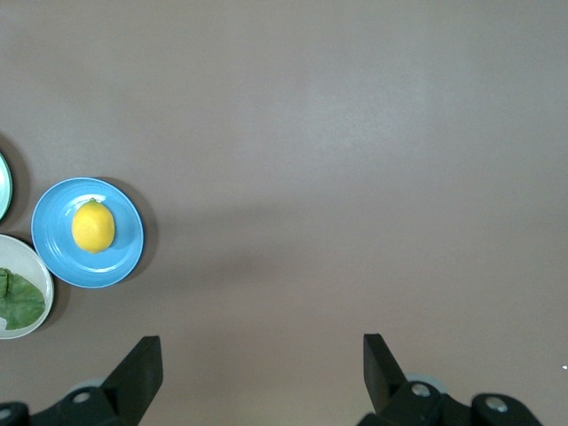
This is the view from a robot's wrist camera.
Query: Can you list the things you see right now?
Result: I see a lemon on a blue plate, a green leaf on a white dish, the edge of a turquoise dish, and two black gripper fingers.
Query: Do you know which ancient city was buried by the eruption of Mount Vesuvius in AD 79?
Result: Pompeii was buried by that eruption, along with nearby Herculaneum.
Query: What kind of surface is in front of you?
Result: A plain, smooth greyish-beige surface
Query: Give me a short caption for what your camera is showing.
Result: Lemon and leaf on colorful dishes
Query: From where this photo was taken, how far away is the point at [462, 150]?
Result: 584 mm
